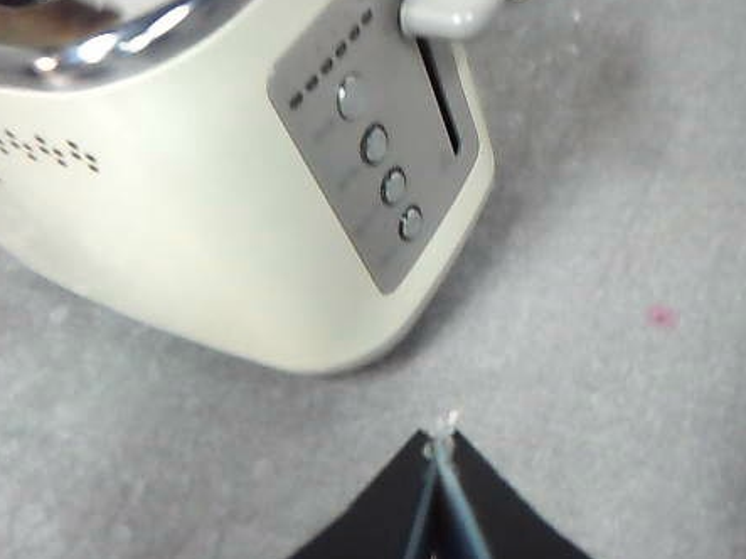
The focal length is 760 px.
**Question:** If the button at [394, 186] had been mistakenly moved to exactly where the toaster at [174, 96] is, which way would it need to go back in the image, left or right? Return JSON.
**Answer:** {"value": "right"}

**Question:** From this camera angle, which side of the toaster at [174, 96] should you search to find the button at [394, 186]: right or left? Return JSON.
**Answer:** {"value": "right"}

